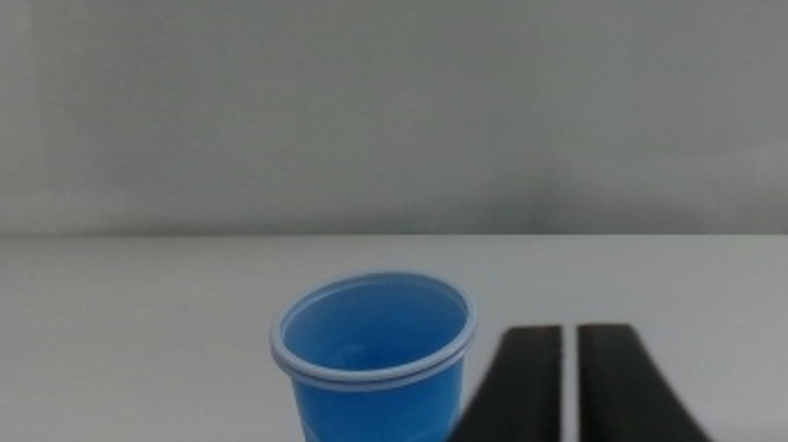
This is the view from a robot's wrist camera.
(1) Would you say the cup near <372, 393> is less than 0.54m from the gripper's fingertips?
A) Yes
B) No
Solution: A
